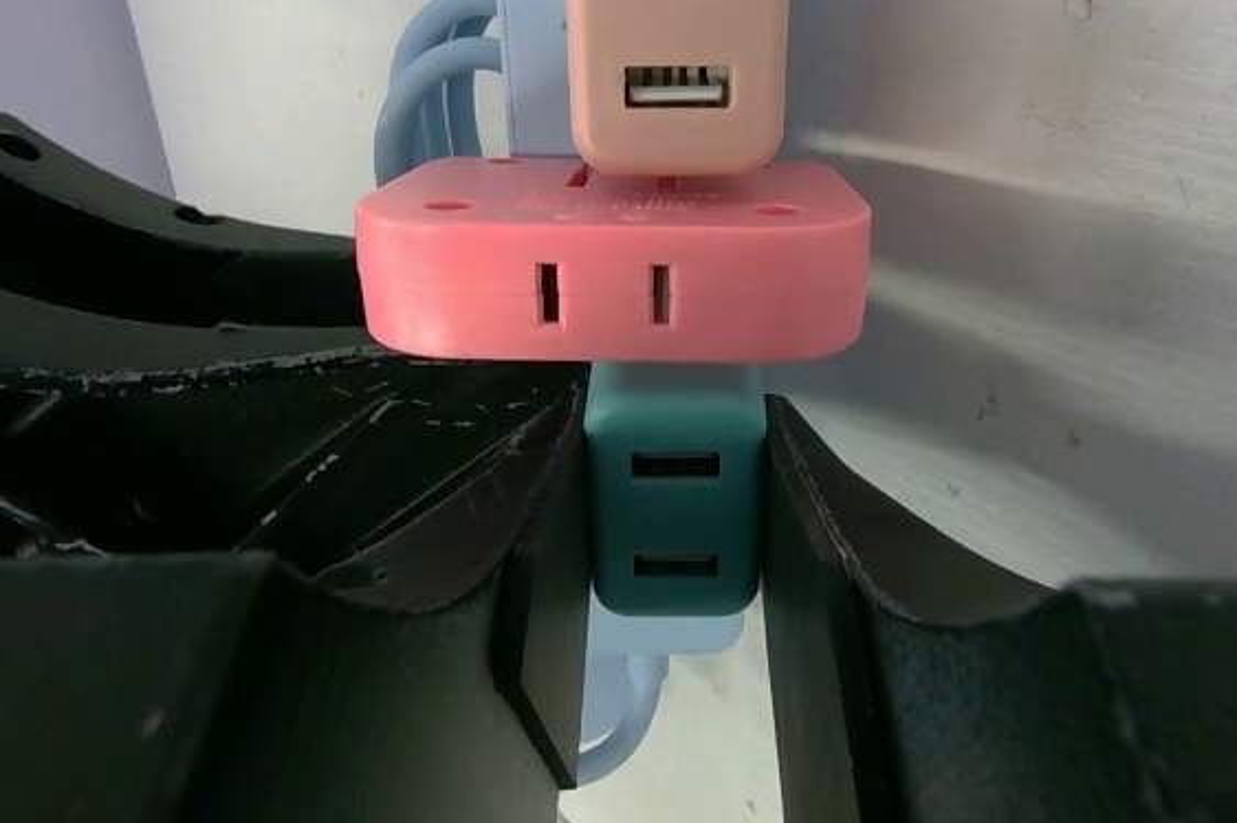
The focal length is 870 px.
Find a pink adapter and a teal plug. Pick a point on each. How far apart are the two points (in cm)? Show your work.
Pink adapter: at (612, 273), depth ≈ 10.0 cm
Teal plug: at (672, 518), depth ≈ 11.0 cm
Difference across the image ≈ 3.1 cm
Depth difference = 11.0 - 10.0 = 1.0 cm
Total distance = sqrt(difference across the image^2 + depth difference^2) = sqrt(3.1^2 + 1.0^2) = 3.3 cm
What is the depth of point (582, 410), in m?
0.123
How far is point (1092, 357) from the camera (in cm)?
12.9
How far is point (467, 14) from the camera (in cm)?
17.9
